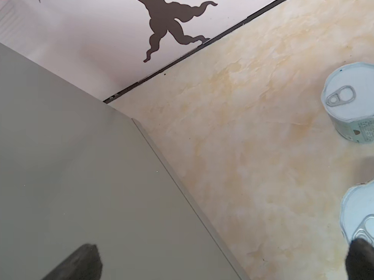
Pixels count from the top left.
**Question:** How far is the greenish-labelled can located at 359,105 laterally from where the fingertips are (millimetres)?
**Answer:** right: 156 mm

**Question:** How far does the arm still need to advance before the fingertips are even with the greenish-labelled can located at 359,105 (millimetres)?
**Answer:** about 193 mm

